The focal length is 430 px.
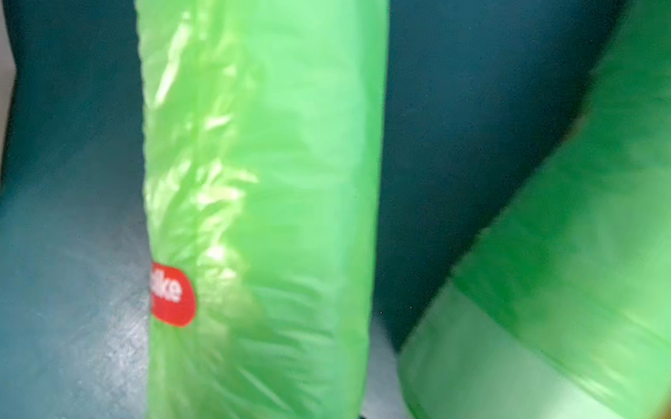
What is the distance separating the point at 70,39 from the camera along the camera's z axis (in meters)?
0.115

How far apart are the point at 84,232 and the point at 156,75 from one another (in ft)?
0.277

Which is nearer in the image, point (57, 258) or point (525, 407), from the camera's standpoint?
point (525, 407)

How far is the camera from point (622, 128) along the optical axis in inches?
4.13

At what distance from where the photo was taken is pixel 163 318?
0.067m

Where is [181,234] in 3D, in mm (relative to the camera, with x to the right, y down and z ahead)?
(-24, 4, 63)

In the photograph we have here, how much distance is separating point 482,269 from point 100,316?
0.364ft

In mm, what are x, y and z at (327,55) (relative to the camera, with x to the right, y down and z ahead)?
(-2, -21, 62)

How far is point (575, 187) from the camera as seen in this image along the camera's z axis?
107mm

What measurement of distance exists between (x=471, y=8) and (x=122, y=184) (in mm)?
110

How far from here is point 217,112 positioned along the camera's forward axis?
0.060 metres

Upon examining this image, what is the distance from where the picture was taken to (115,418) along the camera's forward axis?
0.433 feet

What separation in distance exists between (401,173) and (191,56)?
8.1cm

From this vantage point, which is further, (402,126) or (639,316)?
(402,126)

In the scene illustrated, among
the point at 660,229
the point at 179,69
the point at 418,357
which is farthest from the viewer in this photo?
the point at 418,357

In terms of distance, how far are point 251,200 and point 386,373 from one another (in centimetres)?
9.2

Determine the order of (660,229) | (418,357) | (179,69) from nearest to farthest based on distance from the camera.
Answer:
(179,69) < (660,229) < (418,357)

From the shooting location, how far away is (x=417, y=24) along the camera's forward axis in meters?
0.124

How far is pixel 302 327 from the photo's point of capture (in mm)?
67

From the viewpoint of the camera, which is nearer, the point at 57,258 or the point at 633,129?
the point at 633,129

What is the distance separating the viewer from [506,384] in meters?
0.104

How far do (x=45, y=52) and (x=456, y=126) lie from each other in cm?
12.3

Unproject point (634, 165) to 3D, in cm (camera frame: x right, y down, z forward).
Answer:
(5.8, -0.9, 10.1)
